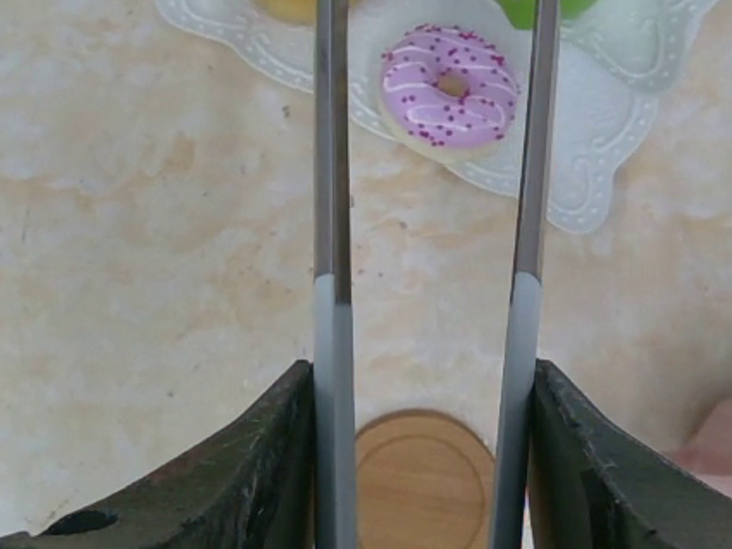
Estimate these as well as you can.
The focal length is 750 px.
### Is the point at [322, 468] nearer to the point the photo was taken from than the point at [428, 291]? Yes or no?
yes

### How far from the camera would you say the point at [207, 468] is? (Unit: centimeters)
9.1

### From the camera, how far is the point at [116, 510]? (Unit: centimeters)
7.9

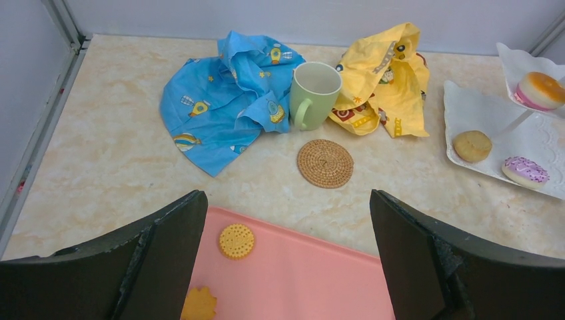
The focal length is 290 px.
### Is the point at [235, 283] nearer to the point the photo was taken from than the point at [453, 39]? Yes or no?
yes

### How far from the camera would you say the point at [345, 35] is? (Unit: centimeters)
71.4

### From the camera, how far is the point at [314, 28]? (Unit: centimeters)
69.0

